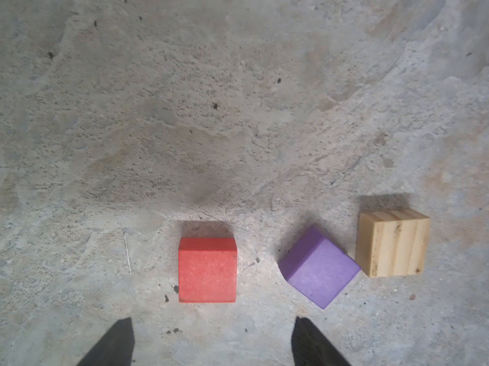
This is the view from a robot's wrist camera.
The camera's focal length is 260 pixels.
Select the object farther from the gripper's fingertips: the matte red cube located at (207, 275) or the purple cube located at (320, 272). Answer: purple cube
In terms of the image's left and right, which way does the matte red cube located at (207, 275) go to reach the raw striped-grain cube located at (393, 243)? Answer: right
